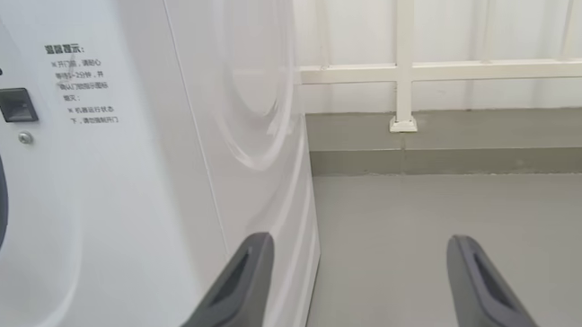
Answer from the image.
Please identify which of pixel [70, 152] and pixel [356, 318] is nearest the camera.
pixel [70, 152]
I need to know: is pixel [25, 52] nearer the camera than pixel [32, 225] is?
yes
Okay, pixel [534, 193] versus pixel [7, 296]: which one's closer to the camera?
pixel [7, 296]
Tell me if pixel [408, 243] is nearer to the camera than 200 cm.
yes
Determine the distance from pixel [25, 52] to pixel [356, 318].
around 57.5 cm
